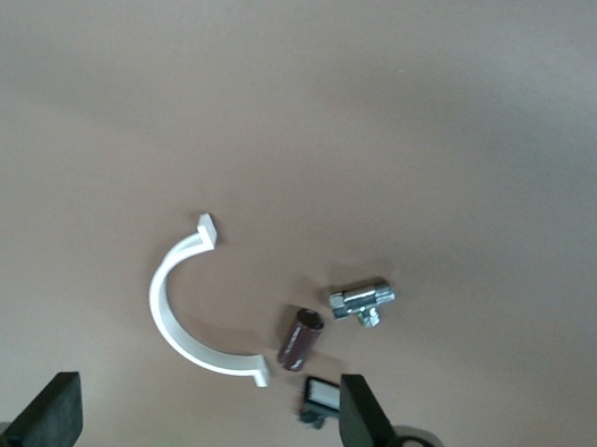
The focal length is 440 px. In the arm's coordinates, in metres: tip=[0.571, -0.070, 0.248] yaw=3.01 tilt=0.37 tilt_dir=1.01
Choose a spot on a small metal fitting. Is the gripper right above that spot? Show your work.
Small metal fitting: pixel (361, 301)
Going straight down, the gripper lands at: (271, 184)
Error right in the image ≈ 0.088 m
Error up in the image ≈ -0.108 m
Image right, in the arm's axes = (cos(yaw), sin(yaw)) = (cos(3.01), sin(3.01)) = (-0.991, 0.131)
Image up, in the arm's axes = (-sin(yaw), cos(yaw)) = (-0.131, -0.991)
Move = error right × image right + error up × image up = 0.088 × (-0.991, 0.131) + (-0.108) × (-0.131, -0.991) = (-0.073, 0.119) m
Target = tip + move = (0.571, -0.070) + (-0.073, 0.119) = (0.498, 0.049) m
Distance to move = √((-0.073)² + 0.119²) = 0.140 m
Lined up (within 0.02 m)? 0.140 ≥ 0.02, so no
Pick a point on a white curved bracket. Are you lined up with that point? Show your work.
White curved bracket: pixel (228, 363)
Going straight down, the gripper lands at: (271, 184)
Error right in the image ≈ -0.043 m
Error up in the image ≈ -0.202 m
Image right, in the arm's axes = (cos(yaw), sin(yaw)) = (cos(3.01), sin(3.01)) = (-0.991, 0.131)
Image up, in the arm's axes = (-sin(yaw), cos(yaw)) = (-0.131, -0.991)
Move = error right × image right + error up × image up = -0.043 × (-0.991, 0.131) + (-0.202) × (-0.131, -0.991) = (0.069, 0.195) m
Target = tip + move = (0.571, -0.070) + (0.069, 0.195) = (0.640, 0.125) m
Distance to move = √(0.069² + 0.195²) = 0.207 m
Lined up (within 0.02 m)? 0.207 ≥ 0.02, so no
